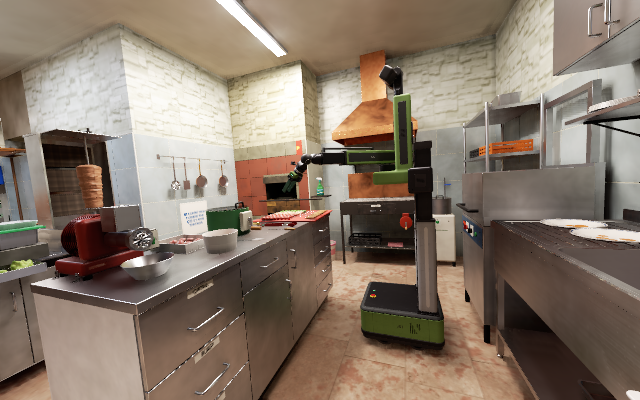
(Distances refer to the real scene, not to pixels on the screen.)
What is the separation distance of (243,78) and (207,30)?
1084 millimetres

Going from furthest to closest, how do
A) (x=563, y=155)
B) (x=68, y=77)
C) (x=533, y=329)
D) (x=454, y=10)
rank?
(x=68, y=77) → (x=454, y=10) → (x=563, y=155) → (x=533, y=329)

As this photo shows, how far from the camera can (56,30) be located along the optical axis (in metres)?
2.40

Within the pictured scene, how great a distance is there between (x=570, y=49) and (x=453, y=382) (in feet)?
6.21

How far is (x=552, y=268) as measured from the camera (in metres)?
0.87

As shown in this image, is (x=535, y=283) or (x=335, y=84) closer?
(x=535, y=283)

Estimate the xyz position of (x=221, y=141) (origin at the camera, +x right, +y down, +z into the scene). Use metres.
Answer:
(-1.527, -0.907, 3.607)

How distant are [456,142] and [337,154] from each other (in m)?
2.49

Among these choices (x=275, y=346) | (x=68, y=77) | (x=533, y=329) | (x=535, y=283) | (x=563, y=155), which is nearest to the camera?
(x=535, y=283)

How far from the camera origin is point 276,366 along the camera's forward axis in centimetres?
136.6

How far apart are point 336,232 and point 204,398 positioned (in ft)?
10.44

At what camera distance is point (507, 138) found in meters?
2.72

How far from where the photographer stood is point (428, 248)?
1.53 m

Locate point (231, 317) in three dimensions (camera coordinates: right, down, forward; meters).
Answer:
(-0.395, 0.524, 1.038)

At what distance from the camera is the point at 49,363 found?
90.5 centimetres

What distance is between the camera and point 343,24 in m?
2.60

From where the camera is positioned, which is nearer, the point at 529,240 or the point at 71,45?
the point at 529,240

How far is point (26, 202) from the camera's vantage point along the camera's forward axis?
132.64 inches

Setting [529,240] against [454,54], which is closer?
[529,240]

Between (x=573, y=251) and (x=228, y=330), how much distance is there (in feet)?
4.70

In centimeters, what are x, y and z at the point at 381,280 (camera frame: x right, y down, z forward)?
(72.7, 95.2, 275.2)

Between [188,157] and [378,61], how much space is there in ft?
9.40

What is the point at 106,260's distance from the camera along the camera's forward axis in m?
0.94
